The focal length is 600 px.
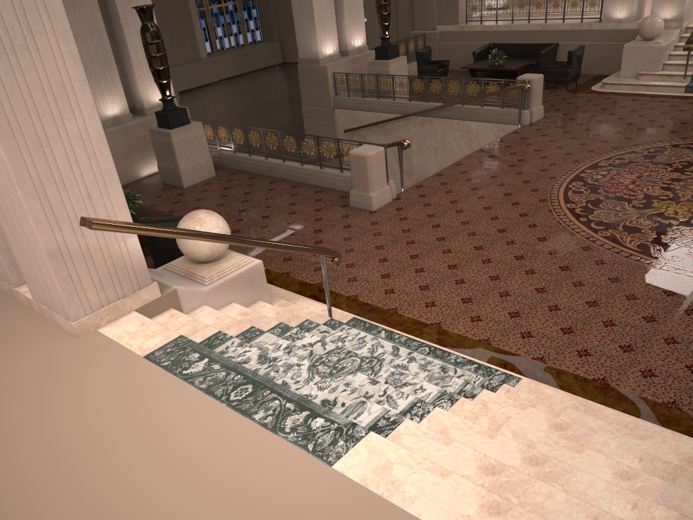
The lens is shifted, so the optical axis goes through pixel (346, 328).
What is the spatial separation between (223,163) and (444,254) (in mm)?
5734

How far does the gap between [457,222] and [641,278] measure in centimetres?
250

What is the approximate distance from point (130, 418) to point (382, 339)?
7.67 ft

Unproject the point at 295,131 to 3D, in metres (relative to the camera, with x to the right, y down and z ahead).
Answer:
(-1.99, -7.68, 23.20)

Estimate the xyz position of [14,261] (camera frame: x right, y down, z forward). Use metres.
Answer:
(-2.79, -0.56, 5.00)

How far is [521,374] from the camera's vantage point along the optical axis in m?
5.10

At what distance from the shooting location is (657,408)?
4.57 meters

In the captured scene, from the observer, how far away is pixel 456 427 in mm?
3622

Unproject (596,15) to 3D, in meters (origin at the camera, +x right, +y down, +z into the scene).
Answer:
(6.71, -8.40, 16.00)

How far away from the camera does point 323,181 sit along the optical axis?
9602 millimetres

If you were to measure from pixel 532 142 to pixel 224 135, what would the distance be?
5515mm

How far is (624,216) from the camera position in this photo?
754 centimetres

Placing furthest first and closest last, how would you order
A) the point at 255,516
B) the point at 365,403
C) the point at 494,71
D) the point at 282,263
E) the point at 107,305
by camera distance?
the point at 494,71
the point at 282,263
the point at 107,305
the point at 365,403
the point at 255,516

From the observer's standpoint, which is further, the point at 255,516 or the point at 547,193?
the point at 547,193

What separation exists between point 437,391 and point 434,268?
3.01 meters

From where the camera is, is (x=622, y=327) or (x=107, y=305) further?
(x=622, y=327)

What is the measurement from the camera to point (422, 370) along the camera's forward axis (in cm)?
455

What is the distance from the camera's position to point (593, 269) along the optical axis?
6.47 m

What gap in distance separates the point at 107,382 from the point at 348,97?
1165cm

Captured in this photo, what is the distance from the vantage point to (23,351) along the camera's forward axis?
4.40 m

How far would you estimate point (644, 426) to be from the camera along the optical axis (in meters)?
4.23

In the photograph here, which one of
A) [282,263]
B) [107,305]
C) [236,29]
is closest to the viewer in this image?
[107,305]
